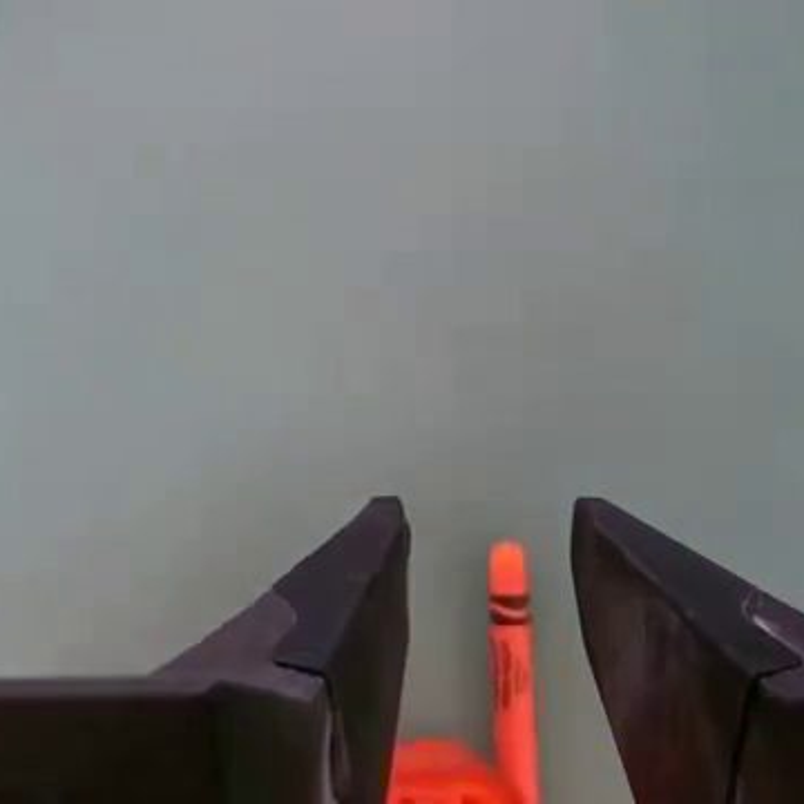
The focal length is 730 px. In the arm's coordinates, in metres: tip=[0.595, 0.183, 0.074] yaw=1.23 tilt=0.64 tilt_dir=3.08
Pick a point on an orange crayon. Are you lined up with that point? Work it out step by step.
Orange crayon: at (512, 633)
Going straight down, the gripper lands at: (511, 552)
Gap right in the image ≈ -0.001 m
Gap up in the image ≈ -0.015 m
Image right, in the arm's axes = (cos(yaw), sin(yaw)) = (cos(1.23), sin(1.23)) = (0.334, 0.942)
Image up, in the arm's axes = (-sin(yaw), cos(yaw)) = (-0.942, 0.334)
Move = gap right × image right + gap up × image up = -0.001 × (0.334, 0.942) + (-0.015) × (-0.942, 0.334) = (0.014, -0.006) m
Target = tip + move = (0.595, 0.183) + (0.014, -0.006) = (0.609, 0.177) m
Distance to move = √(0.014² + (-0.006)²) = 0.015 m
Lined up (within 0.02 m)? 0.015 < 0.02, so yes
